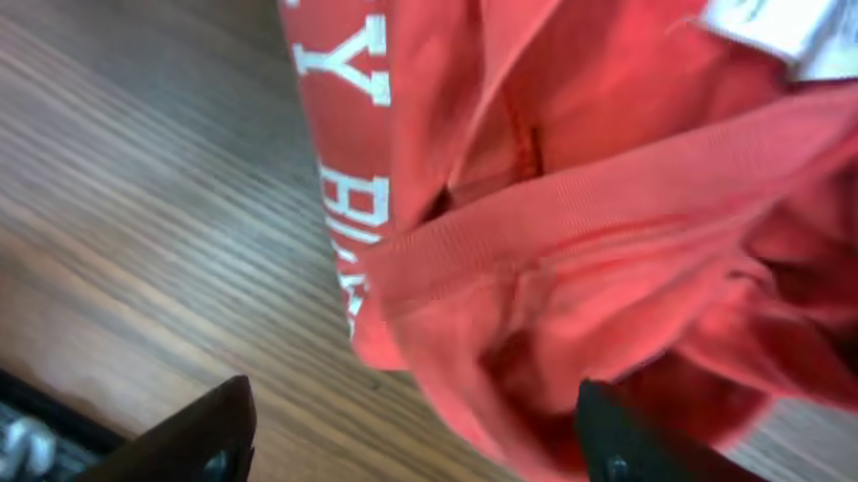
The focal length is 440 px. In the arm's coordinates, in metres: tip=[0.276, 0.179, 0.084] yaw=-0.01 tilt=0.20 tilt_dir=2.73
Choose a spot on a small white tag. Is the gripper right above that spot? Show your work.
Small white tag: at (775, 26)
Where the gripper would land: (467, 244)
Error right in the image: about 0.062 m
Error up in the image: about 0.076 m
Image right, in the arm's axes = (cos(yaw), sin(yaw)) = (cos(-0.01), sin(-0.01)) = (1.000, -0.010)
Image up, in the arm's axes = (-sin(yaw), cos(yaw)) = (0.010, 1.000)
Move = error right * image right + error up * image up = 0.062 * (1.000, -0.010) + 0.076 * (0.010, 1.000) = (0.063, 0.075) m
Target = tip + move = (0.276, 0.179) + (0.063, 0.075) = (0.339, 0.254) m
Length of the move = sqrt(0.063^2 + 0.075^2) = 0.098 m
Lined up (within 0.02 m)? 0.098 >= 0.02, so no
